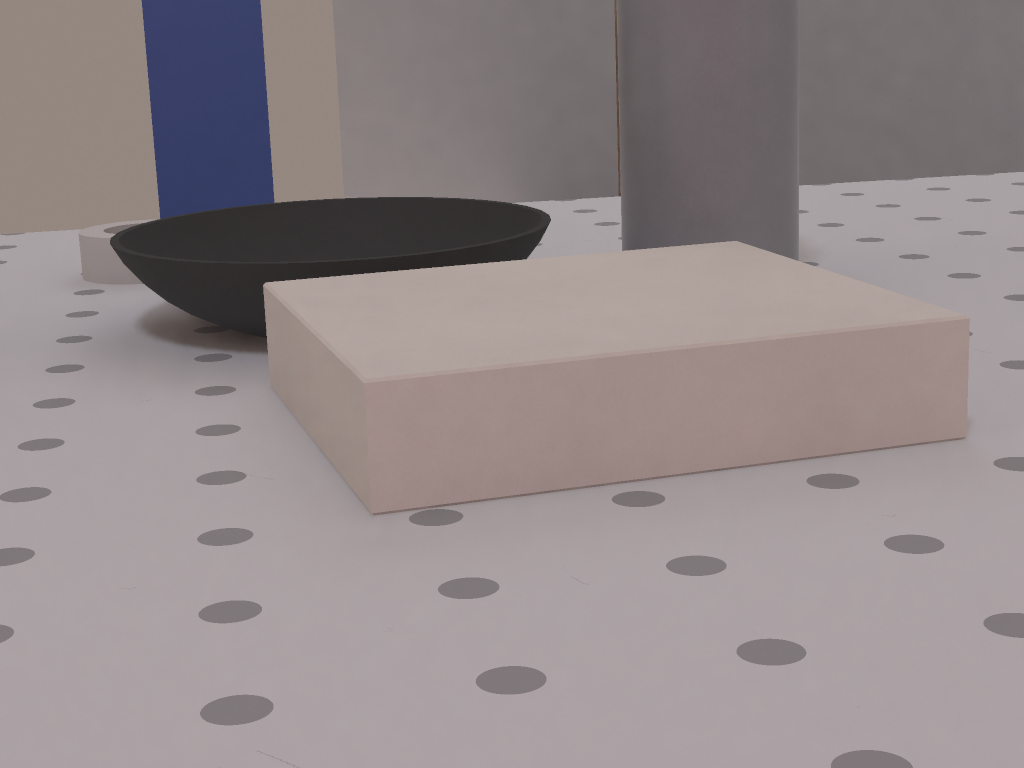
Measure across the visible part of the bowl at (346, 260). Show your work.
Actual span ≈ 13.2 cm
Opposite edges: (145, 283), (540, 239)
Span in pixels = √((540 - 145)² + (283 - 239)²) = 397 px
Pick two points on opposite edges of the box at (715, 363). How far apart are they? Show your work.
Actual span ≈ 18.6 cm
Opposite edges: (284, 401), (968, 341)
Span in pixels = √((968 - 284)² + (401 - 341)²) = 687 px
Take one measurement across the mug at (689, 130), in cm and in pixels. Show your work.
Actual span ≈ 6.4 cm
Opposite edges: (619, 130), (798, 130)
Span in pixels = 798 - 619 = 179 px
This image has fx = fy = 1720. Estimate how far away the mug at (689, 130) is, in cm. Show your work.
Depth = focal length × actual span / span in pixels = 1720 × 6.4 / 179 = 61.5 cm
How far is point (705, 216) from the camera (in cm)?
60.3
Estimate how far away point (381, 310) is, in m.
0.457
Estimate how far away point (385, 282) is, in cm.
49.8
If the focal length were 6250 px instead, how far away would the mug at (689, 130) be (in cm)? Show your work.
Depth = focal length × actual span / span in pixels = 6250 × 6.4 / 179 = 223.5 cm
